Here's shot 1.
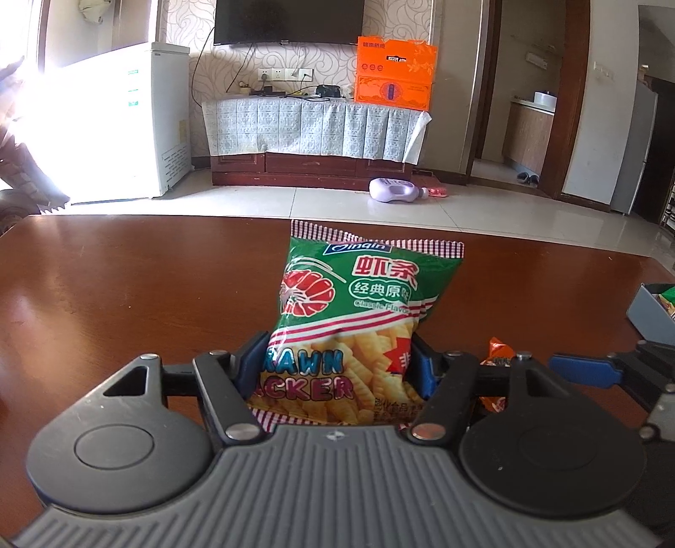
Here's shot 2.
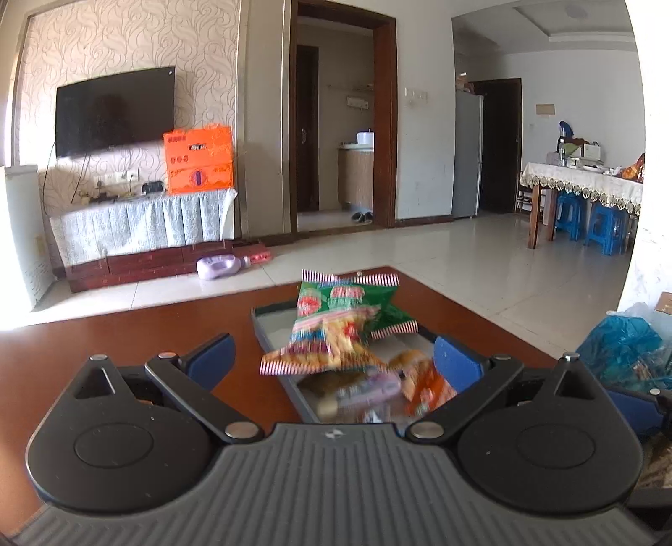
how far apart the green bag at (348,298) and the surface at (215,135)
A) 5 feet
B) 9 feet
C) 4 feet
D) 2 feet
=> A
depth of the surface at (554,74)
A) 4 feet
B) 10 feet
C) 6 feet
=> B
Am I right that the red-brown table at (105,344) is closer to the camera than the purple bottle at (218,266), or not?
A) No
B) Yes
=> B
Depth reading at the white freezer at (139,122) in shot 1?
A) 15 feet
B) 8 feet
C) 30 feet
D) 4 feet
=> D
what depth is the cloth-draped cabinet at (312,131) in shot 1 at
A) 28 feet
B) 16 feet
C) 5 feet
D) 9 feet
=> C
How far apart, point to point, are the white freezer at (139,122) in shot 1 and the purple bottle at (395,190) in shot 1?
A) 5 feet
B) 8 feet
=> A
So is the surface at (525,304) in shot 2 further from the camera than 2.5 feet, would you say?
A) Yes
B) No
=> A
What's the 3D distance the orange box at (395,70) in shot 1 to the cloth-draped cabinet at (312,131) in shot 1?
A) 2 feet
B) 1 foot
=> A
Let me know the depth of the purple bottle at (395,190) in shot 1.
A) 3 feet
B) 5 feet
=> B
